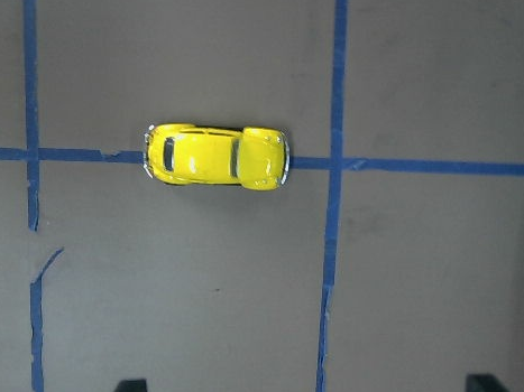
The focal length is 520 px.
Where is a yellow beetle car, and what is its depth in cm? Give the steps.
Position in the image: (248, 157)
Opposite edges: (142, 153), (288, 159)
Size in pixels = √((288 - 142)² + (159 - 153)²) = 146 px
Actual size ≈ 11.6 cm
Distance = focal length × actual size / size in pixels = 520 × 11.6 / 146 = 41.3 cm
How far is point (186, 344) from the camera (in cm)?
44.6
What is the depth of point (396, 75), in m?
0.413
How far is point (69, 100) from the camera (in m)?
0.416
